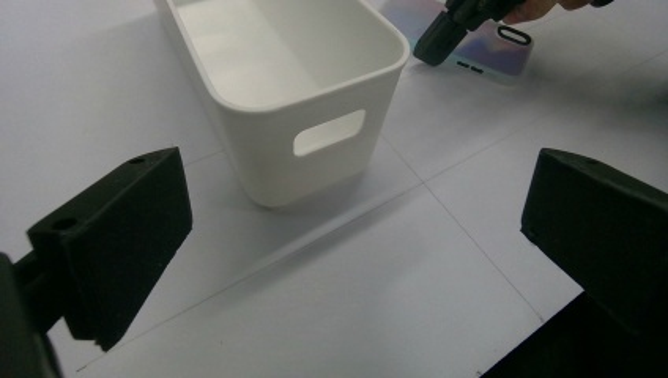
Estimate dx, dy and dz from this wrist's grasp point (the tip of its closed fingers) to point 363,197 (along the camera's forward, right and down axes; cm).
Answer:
(12.1, 1.5, 1.0)

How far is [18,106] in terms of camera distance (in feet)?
0.828

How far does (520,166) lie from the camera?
0.251 meters

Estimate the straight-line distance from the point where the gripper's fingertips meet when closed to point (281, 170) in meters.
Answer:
0.081

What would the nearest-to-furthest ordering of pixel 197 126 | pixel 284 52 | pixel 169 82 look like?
pixel 197 126 → pixel 169 82 → pixel 284 52

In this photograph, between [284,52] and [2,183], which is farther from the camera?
[284,52]

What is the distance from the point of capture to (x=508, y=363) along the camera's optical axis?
0.588 feet

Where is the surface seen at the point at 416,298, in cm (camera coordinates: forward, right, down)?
(19.5, 4.7, 6.2)

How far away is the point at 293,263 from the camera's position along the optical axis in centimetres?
20.1

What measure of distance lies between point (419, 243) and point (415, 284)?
27 millimetres

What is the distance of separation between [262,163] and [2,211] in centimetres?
17.2

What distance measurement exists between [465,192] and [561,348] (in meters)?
0.104

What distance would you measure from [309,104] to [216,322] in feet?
0.407

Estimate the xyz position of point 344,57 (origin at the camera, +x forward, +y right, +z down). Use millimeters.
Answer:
(226, 7, -87)

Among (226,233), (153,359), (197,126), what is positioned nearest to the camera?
(153,359)

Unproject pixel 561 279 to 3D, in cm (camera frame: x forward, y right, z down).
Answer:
(20.7, 13.8, 5.5)

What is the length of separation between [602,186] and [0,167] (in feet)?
1.034

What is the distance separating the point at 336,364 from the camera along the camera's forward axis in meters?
0.174

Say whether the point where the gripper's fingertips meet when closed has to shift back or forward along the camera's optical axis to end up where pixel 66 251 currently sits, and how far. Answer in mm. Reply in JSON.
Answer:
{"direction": "back", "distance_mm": 54}

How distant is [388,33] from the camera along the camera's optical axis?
17.5 cm

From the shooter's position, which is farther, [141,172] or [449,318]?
[449,318]

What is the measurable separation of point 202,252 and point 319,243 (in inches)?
2.72

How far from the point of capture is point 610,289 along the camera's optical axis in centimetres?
6.9

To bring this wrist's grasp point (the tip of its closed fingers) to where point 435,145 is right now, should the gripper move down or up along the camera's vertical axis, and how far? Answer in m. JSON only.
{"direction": "up", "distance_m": 0.028}

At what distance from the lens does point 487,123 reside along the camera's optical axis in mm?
272

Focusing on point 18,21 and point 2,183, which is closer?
point 2,183

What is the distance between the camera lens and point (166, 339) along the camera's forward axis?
175 millimetres
